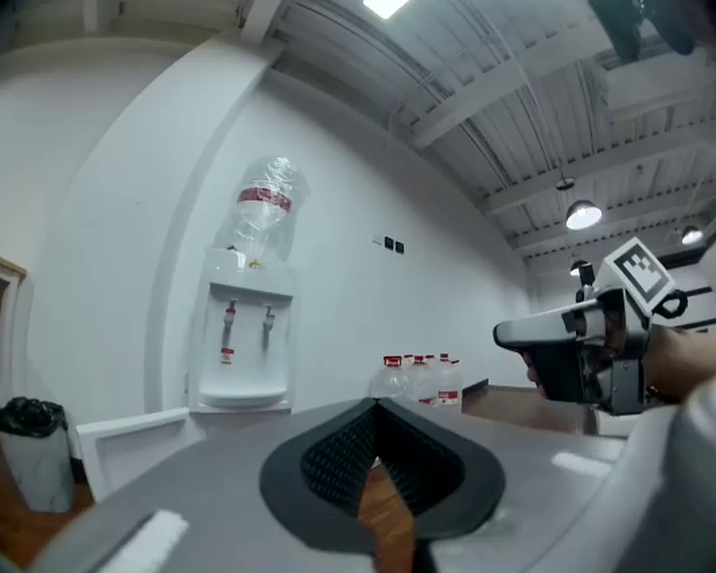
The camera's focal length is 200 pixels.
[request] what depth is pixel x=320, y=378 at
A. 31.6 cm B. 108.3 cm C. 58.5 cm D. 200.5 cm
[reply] B. 108.3 cm
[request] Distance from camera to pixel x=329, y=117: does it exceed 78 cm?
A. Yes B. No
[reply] A. Yes
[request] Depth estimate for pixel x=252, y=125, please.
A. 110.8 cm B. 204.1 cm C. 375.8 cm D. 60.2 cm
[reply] A. 110.8 cm
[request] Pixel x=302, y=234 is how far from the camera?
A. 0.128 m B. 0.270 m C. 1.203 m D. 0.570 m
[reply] C. 1.203 m
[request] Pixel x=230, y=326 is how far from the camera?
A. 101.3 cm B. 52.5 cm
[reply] B. 52.5 cm
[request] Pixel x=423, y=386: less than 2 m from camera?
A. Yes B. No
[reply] A. Yes
